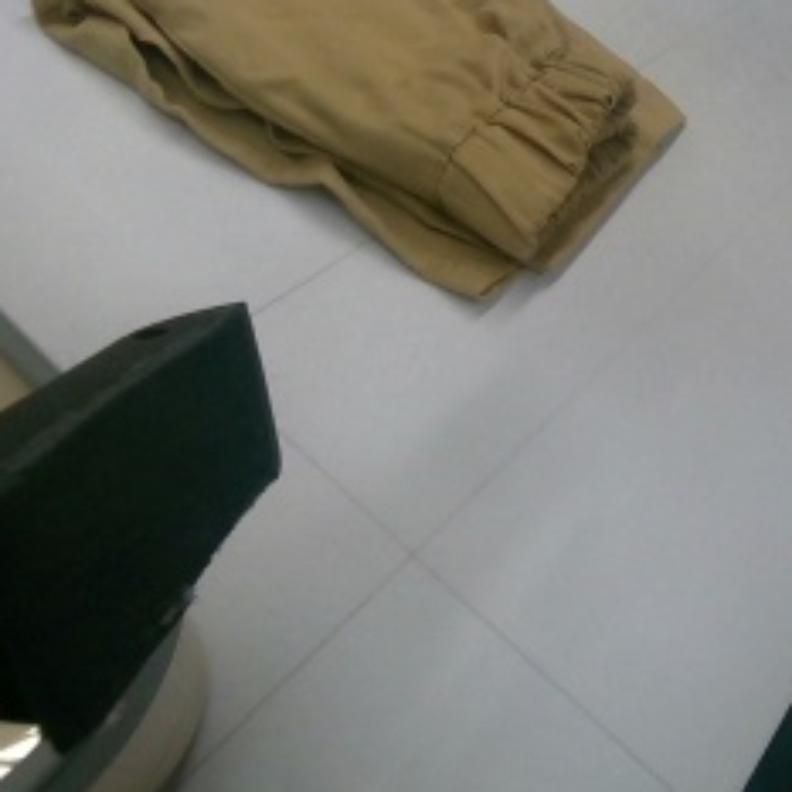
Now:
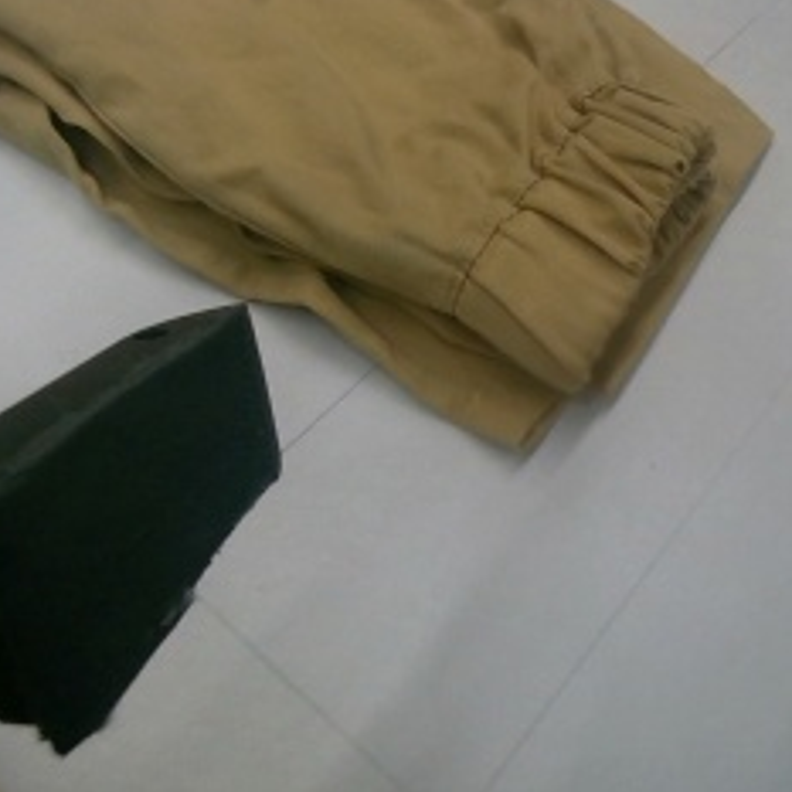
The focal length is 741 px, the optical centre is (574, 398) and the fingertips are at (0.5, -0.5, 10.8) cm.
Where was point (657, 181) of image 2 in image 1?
[592, 109]
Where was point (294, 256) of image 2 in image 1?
[313, 151]
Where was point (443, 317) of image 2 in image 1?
[426, 205]
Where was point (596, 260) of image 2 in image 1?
[545, 160]
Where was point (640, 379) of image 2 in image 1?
[575, 268]
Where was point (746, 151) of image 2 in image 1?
[663, 122]
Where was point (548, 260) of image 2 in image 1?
[510, 155]
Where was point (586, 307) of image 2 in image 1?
[536, 190]
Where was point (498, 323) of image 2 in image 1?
[470, 195]
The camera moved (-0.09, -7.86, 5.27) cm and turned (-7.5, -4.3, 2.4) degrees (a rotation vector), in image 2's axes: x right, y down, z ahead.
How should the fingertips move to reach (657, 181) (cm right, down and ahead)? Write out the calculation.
Same point in image 1: (592, 109)
Lens distortion: small
Without the rotation = (592, 109) rotated by (7.5, 4.3, -2.4) degrees = (636, -13)
Disparity in y = -13 − 181 = -194 px
Pixels from centre = -13 − 398 = -411 px
Depth = (focal length × move down − pixels from centre × move ahead) / disparity = (741 × (-7.86) − (-411) × 5.27) / (-194) = (-5824.26 − (-2165.97)) / (-194) = -3658.29 / (-194) = 18.9 cm
Right of the camera = (x − centre x) × depth / focal length = (657 − 574) × 18.9 / 741 = 2.1 cm
Down from the camera = (y − centre y) × depth / focal length = (181 − 398) × 18.9 / 741 = -5.5 cm
Offset = (right, down, depth) − fingertips = (2.1, -5.5, 18.9) − (0.5, -0.5, 10.8) = (1.6, -5.0, 8.1) cm
If I closed now, would that point be between the fingertips? no
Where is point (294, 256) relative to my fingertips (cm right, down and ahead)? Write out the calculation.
Same point in image 1: (313, 151)
Lens distortion: small
Without the rotation = (313, 151) rotated by (7.5, 4.3, -2.4) degrees = (350, 56)
Disparity in y = 56 − 256 = -200 px
Pixels from centre = 56 − 398 = -342 px
Depth = (focal length × move down − pixels from centre × move ahead) / disparity = (741 × (-7.86) − (-342) × 5.27) / (-200) = (-5824.26 − (-1802.34)) / (-200) = -4021.92 / (-200) = 20.1 cm
Right of the camera = (x − centre x) × depth / focal length = (294 − 574) × 20.1 / 741 = -7.6 cm
Down from the camera = (y − centre y) × depth / focal length = (256 − 398) × 20.1 / 741 = -3.9 cm
Offset = (right, down, depth) − fingertips = (-7.6, -3.9, 20.1) − (0.5, -0.5, 10.8) = (-8.1, -3.4, 9.3) cm
If I closed now, would that point be between the fingertips? no
